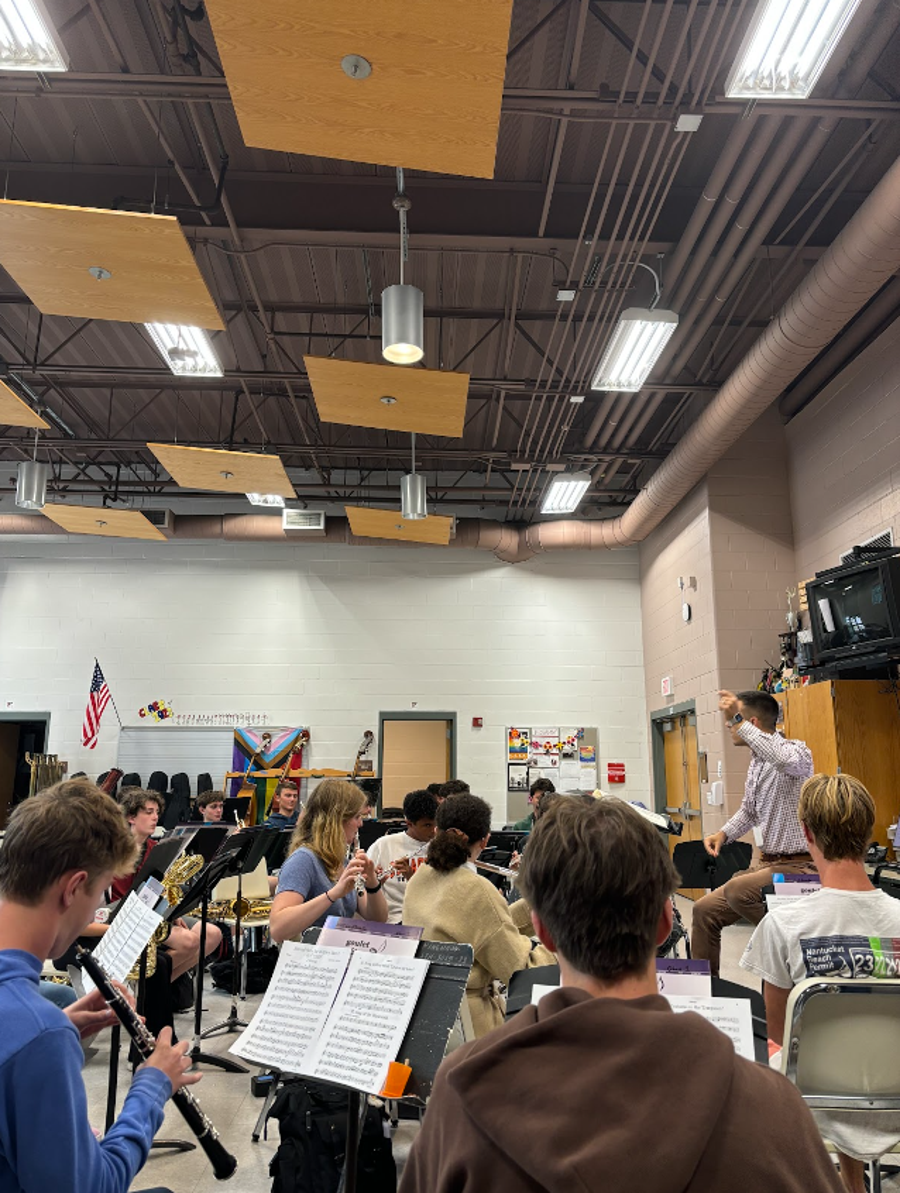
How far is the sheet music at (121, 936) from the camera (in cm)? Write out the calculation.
Edge pixels: (150, 882), (85, 989)
Real size ≈ 36.2 cm
Size in pixels = √((150 - 85)² + (989 - 882)²) = 125 px
Focal length ≈ 860 px
Distance from the camera = focal length × real size / size in pixels = 860 × 36.2 / 125 = 249.1 cm
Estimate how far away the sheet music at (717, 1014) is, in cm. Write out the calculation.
Edge pixels: (671, 1010), (751, 1010)
Real size ≈ 16.6 cm
Size in pixels = 751 - 671 = 80 px
Distance from the camera = focal length × real size / size in pixels = 860 × 16.6 / 80 = 178.5 cm
